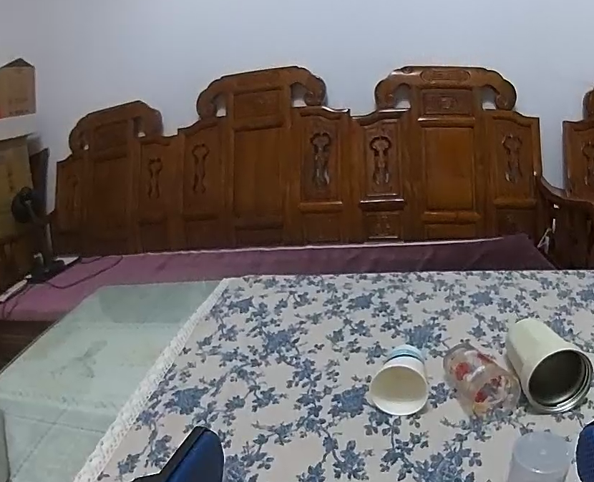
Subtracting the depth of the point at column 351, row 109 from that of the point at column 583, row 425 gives -4.0 feet.
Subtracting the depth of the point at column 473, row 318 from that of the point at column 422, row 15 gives 2.5 feet.
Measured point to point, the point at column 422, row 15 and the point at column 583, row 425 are 5.0 feet apart.
